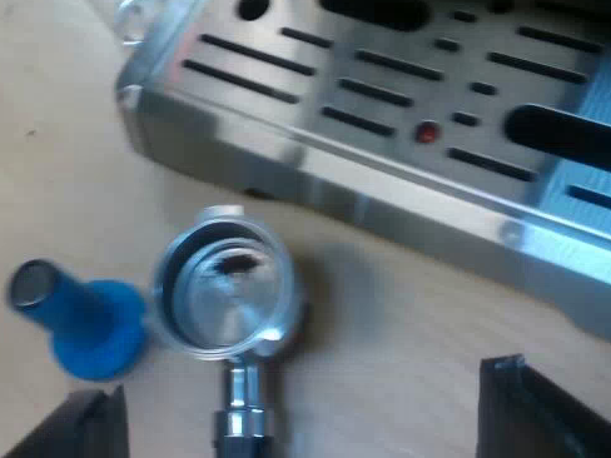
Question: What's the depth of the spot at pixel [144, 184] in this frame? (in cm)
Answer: approximately 41.6 cm

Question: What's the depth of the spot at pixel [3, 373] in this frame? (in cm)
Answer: approximately 38.8 cm

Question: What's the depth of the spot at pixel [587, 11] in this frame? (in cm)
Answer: approximately 32.8 cm

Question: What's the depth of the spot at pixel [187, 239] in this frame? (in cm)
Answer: approximately 31.7 cm

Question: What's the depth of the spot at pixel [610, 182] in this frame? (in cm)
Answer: approximately 29.3 cm

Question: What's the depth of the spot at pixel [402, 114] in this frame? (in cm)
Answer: approximately 32.8 cm

